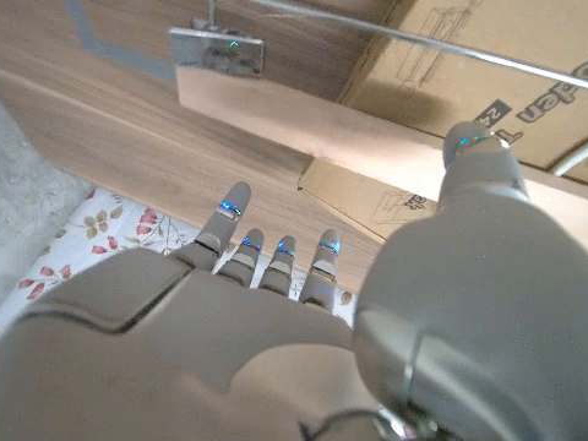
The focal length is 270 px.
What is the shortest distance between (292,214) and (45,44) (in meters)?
0.315

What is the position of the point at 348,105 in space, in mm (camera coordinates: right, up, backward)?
(30, 58, -154)

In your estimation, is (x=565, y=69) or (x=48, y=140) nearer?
(x=565, y=69)

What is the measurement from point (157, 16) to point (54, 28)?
13.3cm

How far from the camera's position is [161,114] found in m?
0.301

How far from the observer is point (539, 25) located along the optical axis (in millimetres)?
111

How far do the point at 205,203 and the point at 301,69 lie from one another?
245 millimetres

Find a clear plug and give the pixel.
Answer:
(212, 50)

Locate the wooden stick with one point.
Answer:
(292,128)

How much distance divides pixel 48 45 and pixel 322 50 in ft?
0.973

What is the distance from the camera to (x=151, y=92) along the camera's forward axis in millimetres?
285

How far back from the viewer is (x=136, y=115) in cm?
31.5

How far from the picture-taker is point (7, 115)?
0.403m

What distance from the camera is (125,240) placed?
46.2 centimetres

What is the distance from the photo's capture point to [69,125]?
1.220ft

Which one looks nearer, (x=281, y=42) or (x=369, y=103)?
(x=369, y=103)

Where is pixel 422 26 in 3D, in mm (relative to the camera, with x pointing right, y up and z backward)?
(55, 77, -122)

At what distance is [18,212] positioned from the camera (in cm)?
45.7

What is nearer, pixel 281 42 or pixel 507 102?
pixel 507 102
